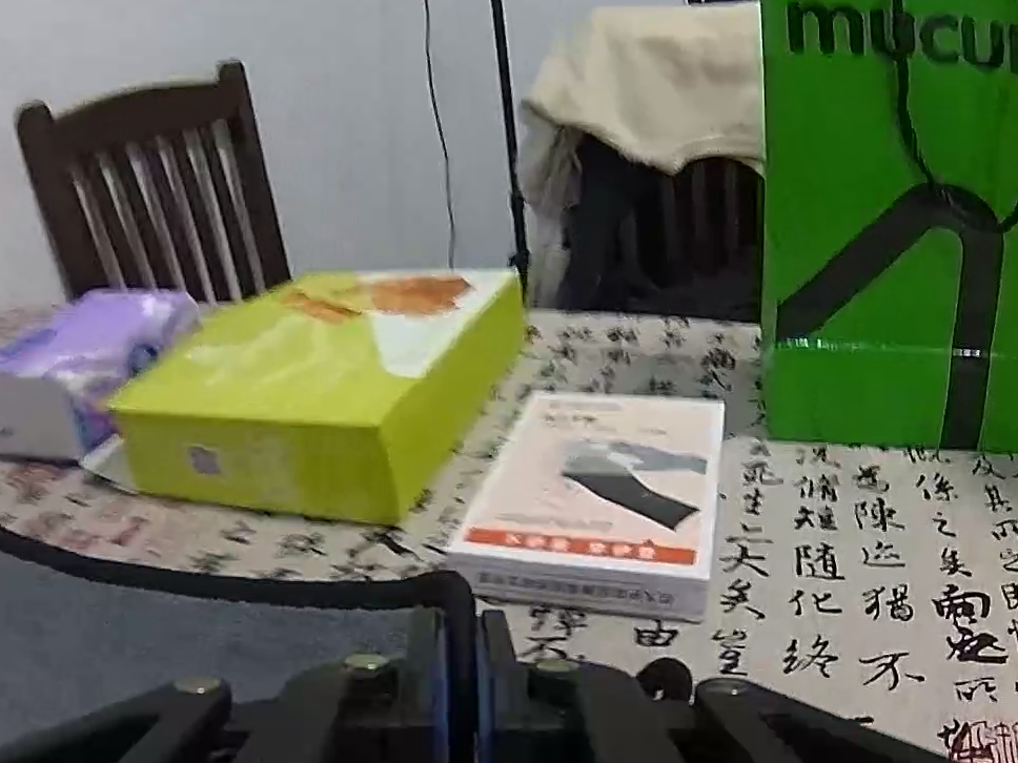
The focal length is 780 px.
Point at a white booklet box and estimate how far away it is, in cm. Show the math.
Position in the image: (597, 500)
Opposite edges: (473, 496), (719, 512)
Size in pixels = √((719 - 473)² + (512 - 496)²) = 247 px
True size ≈ 9.5 cm
Depth = focal length × true size / size in pixels = 780 × 9.5 / 247 = 30.0 cm
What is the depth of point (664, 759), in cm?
7.1
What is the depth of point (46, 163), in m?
0.798
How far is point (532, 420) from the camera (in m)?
0.356
